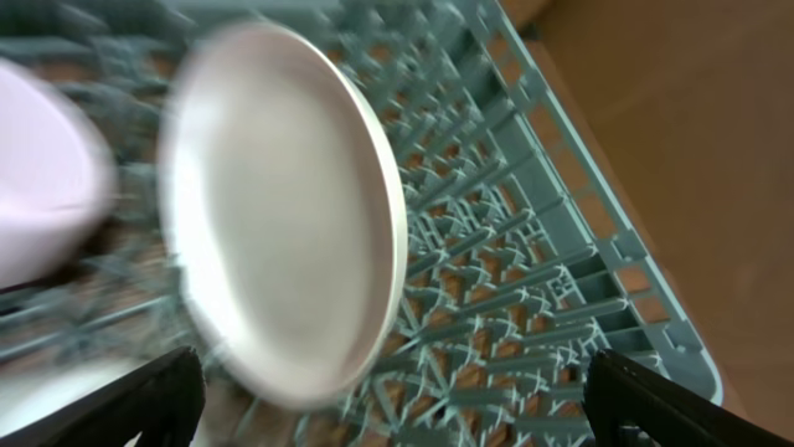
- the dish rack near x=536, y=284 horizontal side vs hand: right
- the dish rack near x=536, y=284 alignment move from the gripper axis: 5.7 inches right, 6.3 inches down
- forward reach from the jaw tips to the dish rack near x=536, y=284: 11.0 inches
